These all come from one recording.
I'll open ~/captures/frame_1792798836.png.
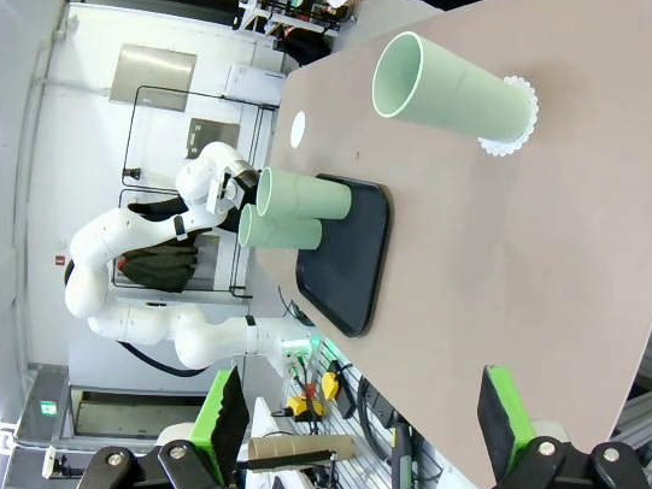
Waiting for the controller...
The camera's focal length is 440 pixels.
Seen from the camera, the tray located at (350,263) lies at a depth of 77.8 centimeters.
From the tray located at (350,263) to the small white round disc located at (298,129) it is 49.5 centimeters.
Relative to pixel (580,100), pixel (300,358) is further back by 85.9 centimeters.
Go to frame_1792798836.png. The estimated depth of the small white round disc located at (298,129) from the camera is 112.3 centimeters.
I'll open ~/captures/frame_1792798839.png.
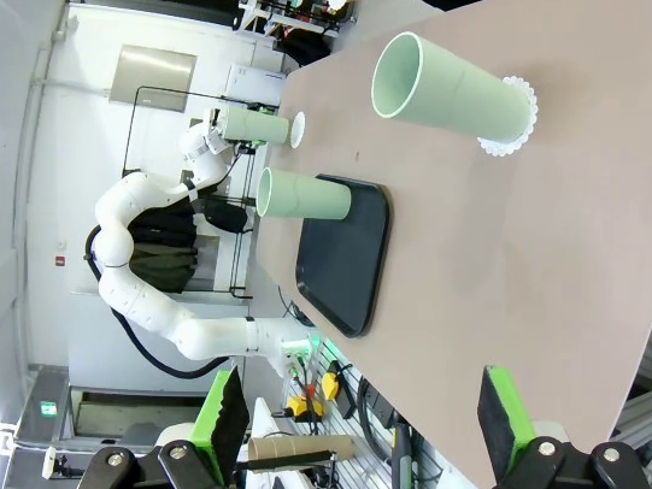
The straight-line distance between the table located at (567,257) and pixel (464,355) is 18.2 centimeters.
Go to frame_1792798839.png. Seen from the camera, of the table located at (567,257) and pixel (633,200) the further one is the table located at (567,257).
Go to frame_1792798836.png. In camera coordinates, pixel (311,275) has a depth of 93.8 centimeters.
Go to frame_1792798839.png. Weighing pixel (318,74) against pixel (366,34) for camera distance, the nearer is pixel (318,74).
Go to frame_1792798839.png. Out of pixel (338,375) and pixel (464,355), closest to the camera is pixel (464,355).
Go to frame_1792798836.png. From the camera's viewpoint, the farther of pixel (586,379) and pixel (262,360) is pixel (262,360).
